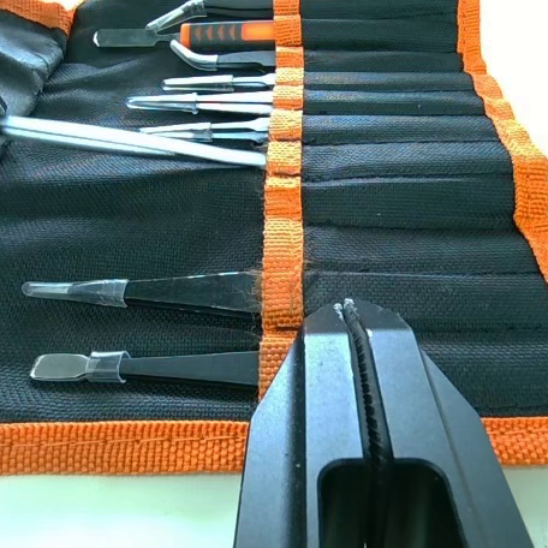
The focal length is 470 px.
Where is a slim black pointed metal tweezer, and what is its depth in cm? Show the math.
Pixel: (228, 293)
Endpoints: (24, 293), (258, 293)
Size in pixels = 258 - 24 = 234 px
Physical size ≈ 5.7 cm
Depth = focal length × physical size / size in pixels = 470 × 5.7 / 234 = 11.4 cm
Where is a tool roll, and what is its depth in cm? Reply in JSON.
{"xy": [399, 198], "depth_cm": 12.5}
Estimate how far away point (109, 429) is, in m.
0.10
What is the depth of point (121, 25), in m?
0.19
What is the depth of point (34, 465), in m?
0.09
